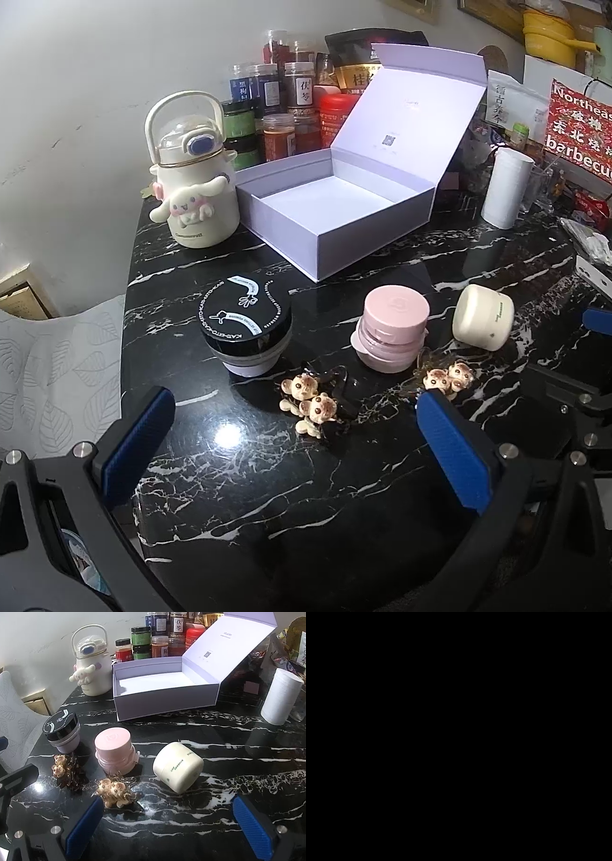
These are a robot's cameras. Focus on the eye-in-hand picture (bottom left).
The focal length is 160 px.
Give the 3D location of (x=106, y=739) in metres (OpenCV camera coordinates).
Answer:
(-0.063, 0.002, 0.202)

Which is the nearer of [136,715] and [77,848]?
[77,848]

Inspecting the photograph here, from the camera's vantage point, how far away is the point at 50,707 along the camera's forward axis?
2.865ft

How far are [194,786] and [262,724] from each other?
236 mm

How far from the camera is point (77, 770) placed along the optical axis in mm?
213

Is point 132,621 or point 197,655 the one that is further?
point 132,621

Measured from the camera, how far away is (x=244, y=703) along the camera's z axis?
35.0 cm

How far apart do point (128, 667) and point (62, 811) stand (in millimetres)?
420

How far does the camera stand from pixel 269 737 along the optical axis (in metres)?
0.261

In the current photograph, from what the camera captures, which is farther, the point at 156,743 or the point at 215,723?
the point at 215,723

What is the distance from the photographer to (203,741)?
0.263 m

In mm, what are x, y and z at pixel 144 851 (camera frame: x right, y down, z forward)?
(-14, 133, 145)

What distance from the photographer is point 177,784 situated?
168 millimetres

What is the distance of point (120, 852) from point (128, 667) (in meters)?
0.466

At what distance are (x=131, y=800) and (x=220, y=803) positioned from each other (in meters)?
0.118

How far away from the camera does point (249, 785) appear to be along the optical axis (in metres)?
0.192

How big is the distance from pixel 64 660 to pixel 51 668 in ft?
0.372

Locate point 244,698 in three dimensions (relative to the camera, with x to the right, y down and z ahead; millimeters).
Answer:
(255, -115, 371)

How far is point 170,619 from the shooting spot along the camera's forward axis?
1.498ft

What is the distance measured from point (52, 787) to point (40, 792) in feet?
0.096

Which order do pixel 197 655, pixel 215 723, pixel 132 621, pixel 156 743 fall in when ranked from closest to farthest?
pixel 156 743, pixel 215 723, pixel 197 655, pixel 132 621

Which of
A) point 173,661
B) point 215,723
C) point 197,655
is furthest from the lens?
point 173,661

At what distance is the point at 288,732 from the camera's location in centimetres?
26.9
